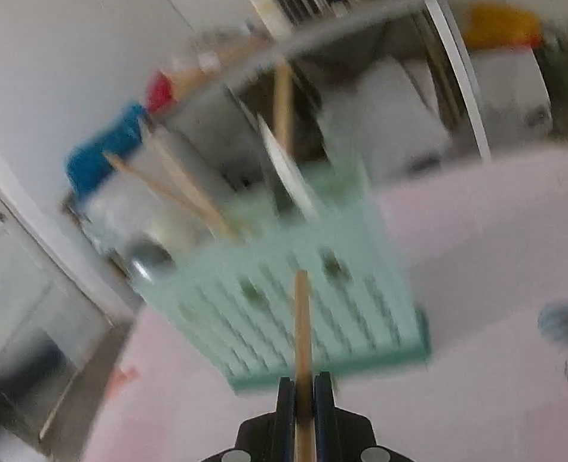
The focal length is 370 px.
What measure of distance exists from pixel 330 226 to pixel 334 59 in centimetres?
192.4

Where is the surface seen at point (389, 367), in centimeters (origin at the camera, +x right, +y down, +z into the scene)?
(7.9, 10.1, 25.4)

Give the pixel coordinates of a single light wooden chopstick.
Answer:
(303, 323)

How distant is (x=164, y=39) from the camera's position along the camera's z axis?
2169 mm

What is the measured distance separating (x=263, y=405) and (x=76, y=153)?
1112mm

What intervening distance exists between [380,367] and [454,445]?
0.09m

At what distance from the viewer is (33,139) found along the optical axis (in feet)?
4.69

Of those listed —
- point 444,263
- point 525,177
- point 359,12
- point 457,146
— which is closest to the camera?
point 444,263

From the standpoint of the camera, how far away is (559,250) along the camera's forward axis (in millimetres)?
251

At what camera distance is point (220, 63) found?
1097 millimetres

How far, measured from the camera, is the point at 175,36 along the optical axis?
2.25 m

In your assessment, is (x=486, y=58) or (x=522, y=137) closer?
(x=522, y=137)

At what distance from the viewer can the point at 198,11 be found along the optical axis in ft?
7.37

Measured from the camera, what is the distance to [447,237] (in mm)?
339

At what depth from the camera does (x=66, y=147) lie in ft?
5.13

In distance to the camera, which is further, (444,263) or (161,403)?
(161,403)

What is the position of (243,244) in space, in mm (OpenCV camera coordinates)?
(-23, 7, 214)

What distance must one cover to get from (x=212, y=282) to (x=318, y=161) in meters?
1.31
